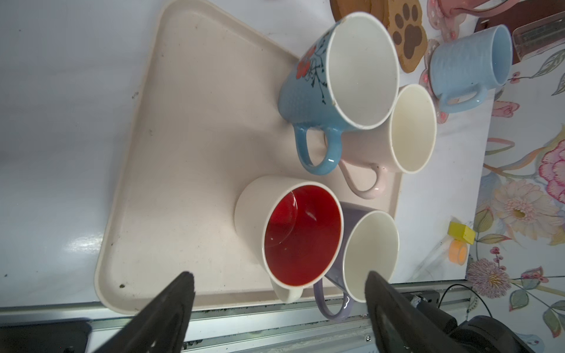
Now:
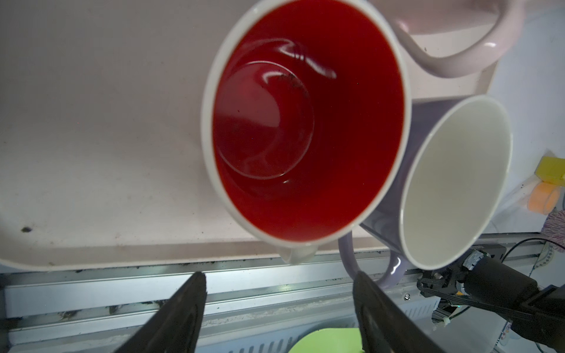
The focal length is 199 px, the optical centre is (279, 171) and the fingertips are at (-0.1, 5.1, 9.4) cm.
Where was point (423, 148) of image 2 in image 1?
[352, 233]
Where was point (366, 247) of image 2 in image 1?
[332, 294]
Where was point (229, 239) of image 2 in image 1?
[240, 290]
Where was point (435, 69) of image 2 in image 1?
[358, 194]
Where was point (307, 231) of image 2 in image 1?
[296, 280]
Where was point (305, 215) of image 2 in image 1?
[295, 272]
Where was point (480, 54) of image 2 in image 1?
[374, 192]
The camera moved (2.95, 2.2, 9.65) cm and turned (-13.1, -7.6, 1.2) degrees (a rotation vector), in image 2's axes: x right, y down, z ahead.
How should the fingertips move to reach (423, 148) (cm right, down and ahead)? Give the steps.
In image 1: (352, 233)
Lens distortion: small
With the camera's turn undone = (352, 233) rotated by (13.1, 7.6, -1.2) degrees = (381, 186)
Disparity in x = 381 - 423 = -42 px
Pixels from centre = 381 - 279 = 102 px
Depth = (focal length * move right - pixels from centre * move ahead) / disparity = (199 * 2.95 - 102 * 9.65) / (-42) = (587.05 - 984.3) / (-42) = -397.25 / (-42) = 9.5 cm
Right of the camera = (x - centre x) * depth / focal length = (423 - 279) * 9.5 / 199 = 6.9 cm
Down from the camera = (y - centre y) * depth / focal length = (148 - 171) * 9.5 / 199 = -1.1 cm
From the fingertips = (right, down, depth) - fingertips = (6.9, -1.1, 9.5) - (-0.1, 5.1, 9.4) = (7.0, -6.2, 0.1) cm
If I closed now, would that point be between the fingertips? no
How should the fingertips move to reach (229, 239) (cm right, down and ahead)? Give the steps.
In image 1: (240, 290)
Lens distortion: small
With the camera's turn undone = (240, 290) rotated by (13.1, 7.6, -1.2) degrees = (271, 234)
Disparity in x = 271 - 229 = 42 px
Pixels from centre = 271 - 279 = -8 px
Depth = (focal length * move right - pixels from centre * move ahead) / disparity = (199 * 2.95 - (-8) * 9.65) / 42 = (587.05 - (-77.2)) / 42 = 664.25 / 42 = 15.8 cm
Right of the camera ~ -4.0 cm
Down from the camera ~ 5.1 cm
From the fingertips = (right, down, depth) - fingertips = (-4.0, 5.1, 15.8) - (-0.1, 5.1, 9.4) = (-3.9, 0.0, 6.4) cm
If I closed now, would that point be between the fingertips? no
